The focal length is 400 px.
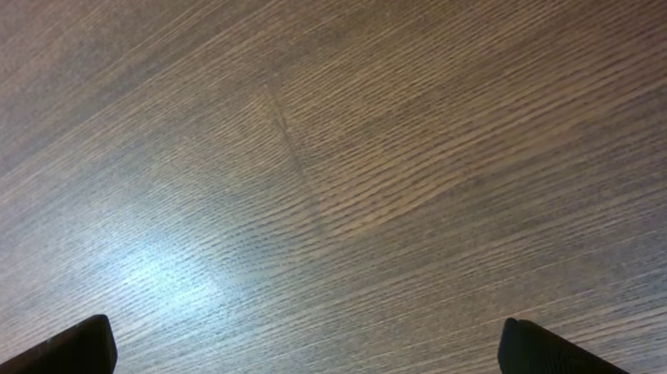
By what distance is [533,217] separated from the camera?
0.632 feet

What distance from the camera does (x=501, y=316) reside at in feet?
0.64

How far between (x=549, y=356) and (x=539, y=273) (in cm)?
12.5

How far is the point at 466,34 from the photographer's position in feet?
0.67

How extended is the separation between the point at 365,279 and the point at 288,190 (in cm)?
6.4

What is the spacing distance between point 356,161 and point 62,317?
0.23 m

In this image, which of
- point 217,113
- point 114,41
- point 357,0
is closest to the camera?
point 357,0

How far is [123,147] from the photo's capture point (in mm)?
259

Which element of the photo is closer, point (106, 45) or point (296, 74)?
point (296, 74)

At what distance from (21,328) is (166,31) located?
0.771 feet

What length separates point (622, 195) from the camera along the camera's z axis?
0.18 m

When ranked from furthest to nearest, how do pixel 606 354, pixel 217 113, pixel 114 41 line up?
pixel 114 41 > pixel 217 113 > pixel 606 354

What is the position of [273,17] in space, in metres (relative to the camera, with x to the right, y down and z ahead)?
(-0.035, -0.099, 0.233)

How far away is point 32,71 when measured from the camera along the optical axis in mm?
284

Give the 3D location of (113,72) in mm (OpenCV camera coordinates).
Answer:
(-148, -77, 263)

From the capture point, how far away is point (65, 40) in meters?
0.28

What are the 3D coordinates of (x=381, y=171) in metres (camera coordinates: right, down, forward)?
(0.025, -0.008, 0.212)

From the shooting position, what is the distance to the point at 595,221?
186mm

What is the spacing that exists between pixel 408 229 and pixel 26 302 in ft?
0.90

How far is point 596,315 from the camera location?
0.18m

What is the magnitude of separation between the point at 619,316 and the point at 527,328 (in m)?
0.13

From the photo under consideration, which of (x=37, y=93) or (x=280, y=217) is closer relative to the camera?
(x=280, y=217)

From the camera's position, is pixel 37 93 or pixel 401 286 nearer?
pixel 401 286
